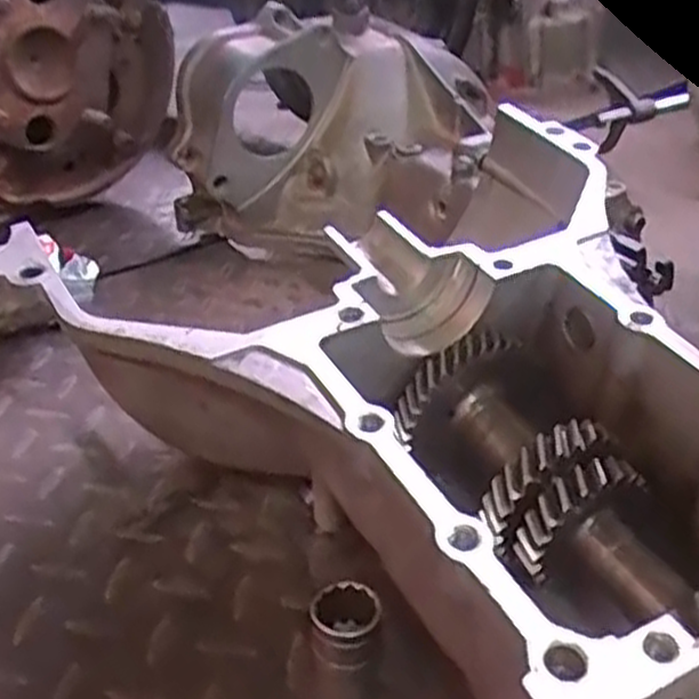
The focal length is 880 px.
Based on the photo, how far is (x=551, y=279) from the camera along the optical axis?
1.168 feet

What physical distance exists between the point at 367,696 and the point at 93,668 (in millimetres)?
105

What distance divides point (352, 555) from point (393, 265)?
0.128m

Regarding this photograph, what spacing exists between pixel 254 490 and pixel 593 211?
0.671 feet

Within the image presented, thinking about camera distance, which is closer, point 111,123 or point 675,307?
point 675,307

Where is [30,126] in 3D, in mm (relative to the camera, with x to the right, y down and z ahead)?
(-243, -170, 661)

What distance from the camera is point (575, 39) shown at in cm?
98.7

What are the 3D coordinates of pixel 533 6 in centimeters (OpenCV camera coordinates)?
(20.2, -37.6, 96.1)

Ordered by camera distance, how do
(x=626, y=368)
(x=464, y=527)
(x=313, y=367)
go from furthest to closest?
(x=626, y=368)
(x=313, y=367)
(x=464, y=527)

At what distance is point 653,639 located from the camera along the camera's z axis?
22.2cm

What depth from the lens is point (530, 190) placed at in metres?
0.453

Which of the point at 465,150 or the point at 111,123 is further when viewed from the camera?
the point at 111,123

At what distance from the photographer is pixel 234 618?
0.356 m

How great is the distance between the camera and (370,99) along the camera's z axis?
24.24 inches

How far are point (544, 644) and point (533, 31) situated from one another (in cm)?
86.9

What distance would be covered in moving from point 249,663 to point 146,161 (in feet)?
1.706

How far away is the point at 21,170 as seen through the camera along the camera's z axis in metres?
0.742

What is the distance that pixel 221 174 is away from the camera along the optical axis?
608 millimetres

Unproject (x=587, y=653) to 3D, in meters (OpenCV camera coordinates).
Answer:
(0.058, 0.075, 0.219)

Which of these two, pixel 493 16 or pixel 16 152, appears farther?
pixel 493 16

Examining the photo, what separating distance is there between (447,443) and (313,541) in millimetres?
87

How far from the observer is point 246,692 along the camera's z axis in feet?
1.075

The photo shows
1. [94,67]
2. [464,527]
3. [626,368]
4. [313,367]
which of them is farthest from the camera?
[94,67]
